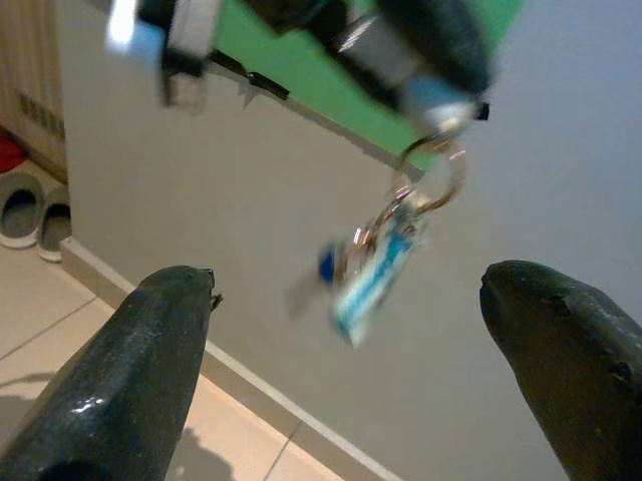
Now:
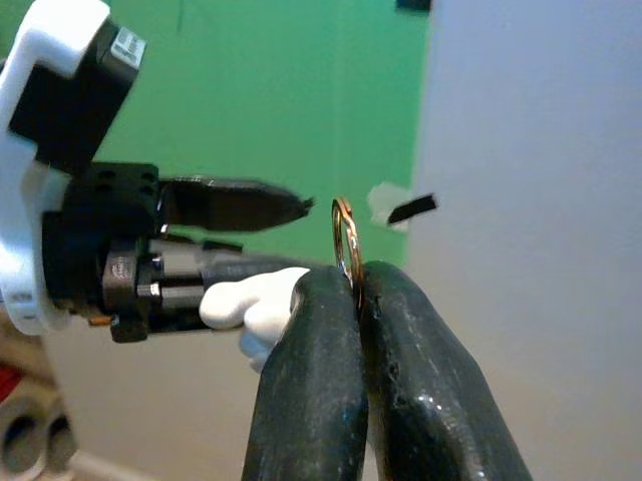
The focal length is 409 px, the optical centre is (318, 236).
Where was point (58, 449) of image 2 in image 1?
[51, 231]
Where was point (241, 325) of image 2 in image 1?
moved
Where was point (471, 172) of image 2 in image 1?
[533, 97]
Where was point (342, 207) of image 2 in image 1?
moved
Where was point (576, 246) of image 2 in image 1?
[591, 201]
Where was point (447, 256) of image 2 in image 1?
[473, 170]
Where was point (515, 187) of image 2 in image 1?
[565, 126]
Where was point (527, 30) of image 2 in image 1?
out of view
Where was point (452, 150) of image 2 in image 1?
[526, 68]
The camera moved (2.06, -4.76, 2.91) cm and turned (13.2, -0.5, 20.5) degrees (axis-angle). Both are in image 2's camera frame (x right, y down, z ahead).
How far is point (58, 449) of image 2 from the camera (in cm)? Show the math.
Match in image 1: (51, 231)
Lens distortion: small
With the camera's turn undone = (51, 231) rotated by (-13.2, 0.5, -20.5) degrees = (75, 423)
Disparity in y = 423 - 449 = -26 px
Pixels from centre = 423 - 236 = 187 px
Depth = (focal length * move down - pixels from centre * move ahead) / disparity = (409 * (-4.76) - 187 * 2.91) / (-26) = (-1946.84 - 544.17) / (-26) = -2491.01 / (-26) = 95.8 cm
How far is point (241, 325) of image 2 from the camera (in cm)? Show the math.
Match in image 1: it moved, so can't triangulate
Depth ~ 12.6 cm
